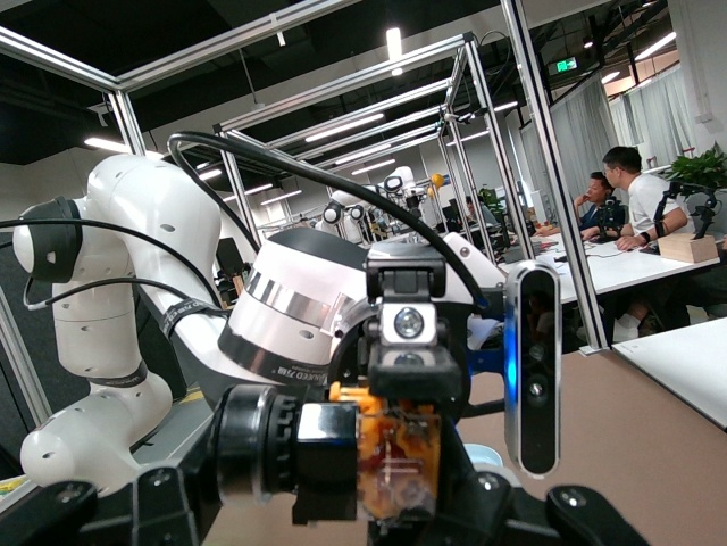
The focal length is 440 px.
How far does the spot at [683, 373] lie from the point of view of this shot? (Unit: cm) 99.2cm
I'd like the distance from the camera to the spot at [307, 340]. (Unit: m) 0.350m
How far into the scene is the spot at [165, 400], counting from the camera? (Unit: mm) 725mm
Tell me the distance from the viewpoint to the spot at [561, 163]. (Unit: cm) 119.5cm
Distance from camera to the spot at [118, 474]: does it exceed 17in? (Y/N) Y
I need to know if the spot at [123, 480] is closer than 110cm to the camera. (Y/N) Y
